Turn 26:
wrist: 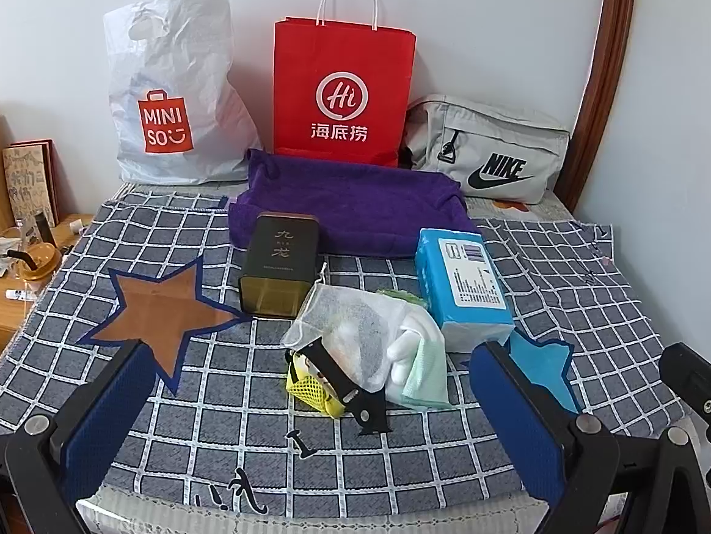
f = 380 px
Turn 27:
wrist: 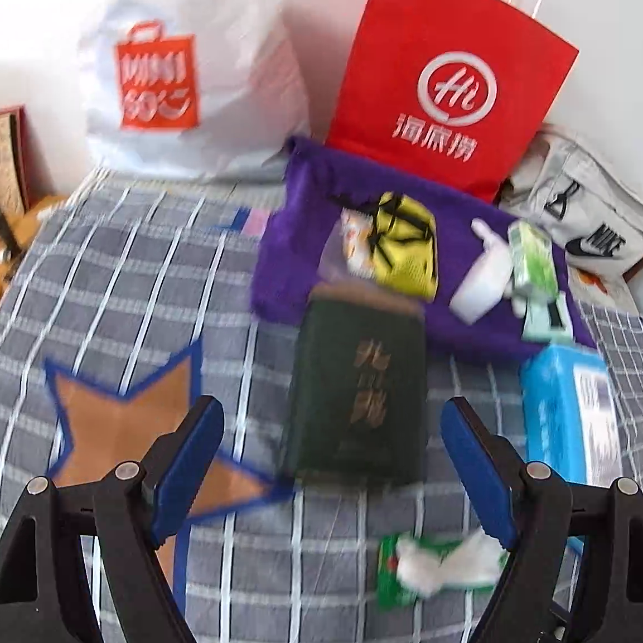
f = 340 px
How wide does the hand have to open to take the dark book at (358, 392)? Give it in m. My estimate is 0.079 m.
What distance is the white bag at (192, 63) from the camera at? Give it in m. Looks like 0.195 m.
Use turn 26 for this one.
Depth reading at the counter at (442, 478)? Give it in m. The depth is 0.271 m.
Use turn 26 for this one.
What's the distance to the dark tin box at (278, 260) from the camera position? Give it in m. It's about 0.402 m away.
